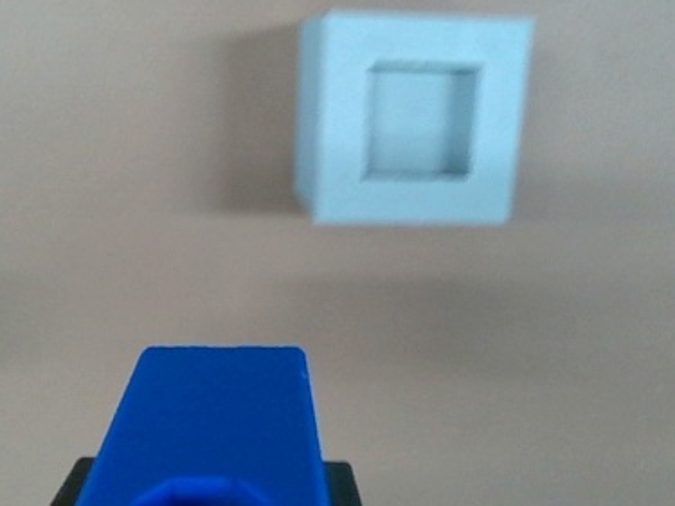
Work out which of pixel [256, 368] and the small bright-blue plastic block located at [206, 503] is closer to the camera. the small bright-blue plastic block located at [206, 503]
depth of pixel [324, 287] 408 mm
